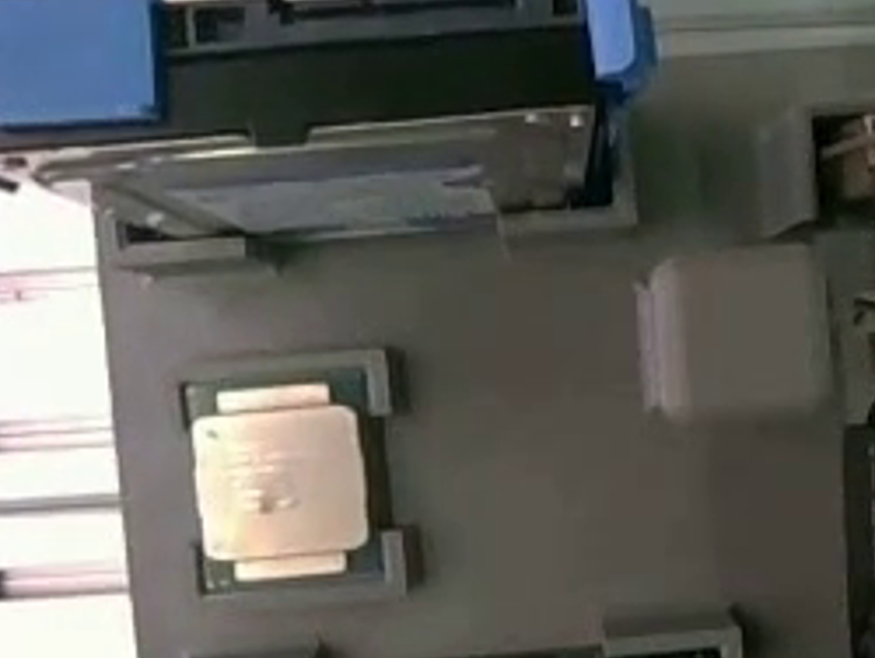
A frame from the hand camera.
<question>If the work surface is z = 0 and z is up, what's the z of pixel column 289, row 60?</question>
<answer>Its height is 15.6 cm.</answer>
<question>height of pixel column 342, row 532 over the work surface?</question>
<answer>It's 2.3 cm up.</answer>
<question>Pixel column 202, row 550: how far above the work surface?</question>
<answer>It's 1.8 cm up.</answer>
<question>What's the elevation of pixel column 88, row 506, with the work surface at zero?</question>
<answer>Its height is 0.0 cm.</answer>
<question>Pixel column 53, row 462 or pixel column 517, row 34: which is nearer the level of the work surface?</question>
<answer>It's pixel column 53, row 462.</answer>
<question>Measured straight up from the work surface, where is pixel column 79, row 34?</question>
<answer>Its height is 16.0 cm.</answer>
